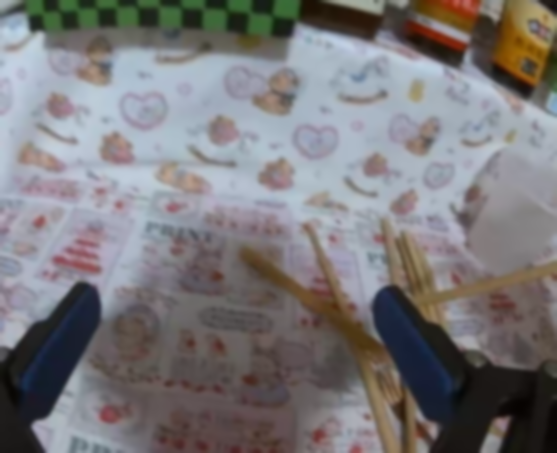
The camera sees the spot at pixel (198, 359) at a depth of 17.1 centimeters.
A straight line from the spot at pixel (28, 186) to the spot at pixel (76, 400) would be 20.3 centimeters long.
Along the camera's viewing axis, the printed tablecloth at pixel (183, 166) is 25.3 centimeters out.
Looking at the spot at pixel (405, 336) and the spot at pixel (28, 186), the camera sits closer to the spot at pixel (405, 336).
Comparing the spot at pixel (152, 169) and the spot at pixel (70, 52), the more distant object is the spot at pixel (152, 169).
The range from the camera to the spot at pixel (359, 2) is 19.7 centimeters.
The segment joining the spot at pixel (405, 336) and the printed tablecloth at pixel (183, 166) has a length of 21.5 centimeters.
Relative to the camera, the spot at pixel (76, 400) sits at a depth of 13.1 centimeters.
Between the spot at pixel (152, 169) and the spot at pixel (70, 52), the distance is 11.6 centimeters.
